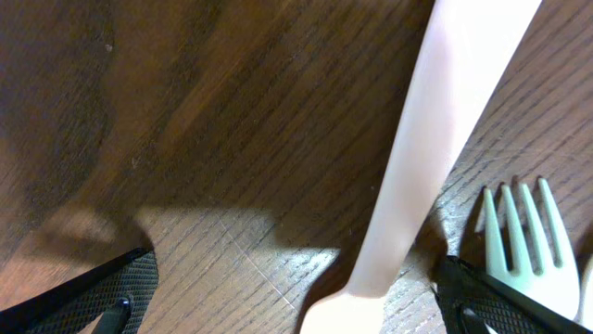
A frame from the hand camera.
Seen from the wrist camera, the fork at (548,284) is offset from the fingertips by 72 mm to the right.
